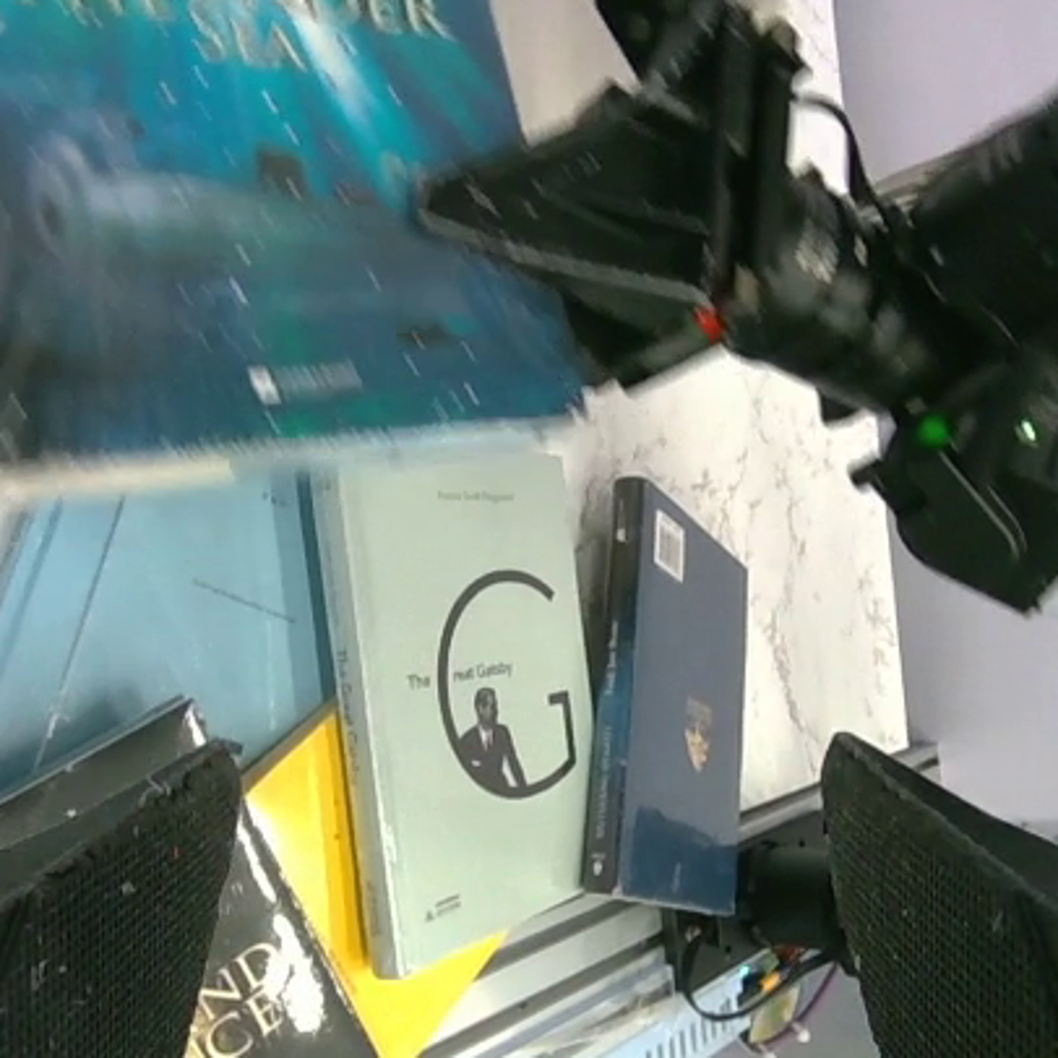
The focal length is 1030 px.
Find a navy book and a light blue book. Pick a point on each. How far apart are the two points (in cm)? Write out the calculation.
Navy book: pixel (663, 835), depth: about 53.2 cm
Light blue book: pixel (136, 600), depth: about 37.4 cm
Gap in the image plane: about 24.3 cm
Depth gap = 53.2 - 37.4 = 15.8 cm
Straight-line distance = sqrt(gap in the image plane^2 + depth gap^2) = sqrt(24.3^2 + 15.8^2) = 29.0 cm
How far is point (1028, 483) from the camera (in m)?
0.33
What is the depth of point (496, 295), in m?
0.26
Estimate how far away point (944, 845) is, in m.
0.10
